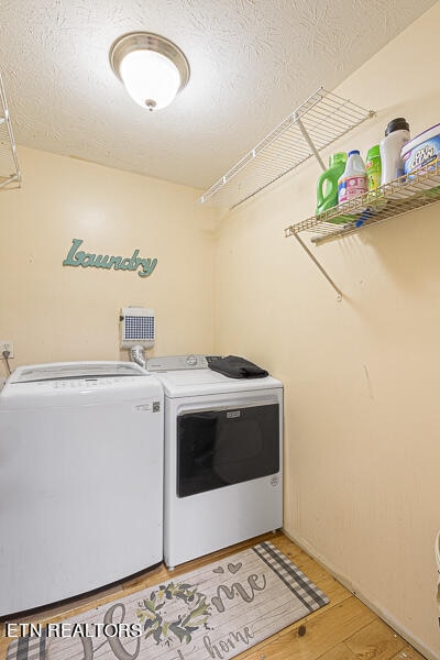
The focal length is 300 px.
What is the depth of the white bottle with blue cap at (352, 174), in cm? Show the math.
Edges: (352, 150), (352, 200)
Real size ~ 18.1 cm
Size in the image = 200 - 150 = 50 px
Depth = focal length * real size / size in the image = 300 * 18.1 / 50 = 108.6 cm
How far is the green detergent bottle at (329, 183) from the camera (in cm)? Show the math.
Edges: (335, 153), (322, 212)
Real size ~ 24.4 cm
Size in the image = sqrt((335 - 322)**2 + (212 - 153)**2) = 60 px
Depth = focal length * real size / size in the image = 300 * 24.4 / 60 = 122.0 cm
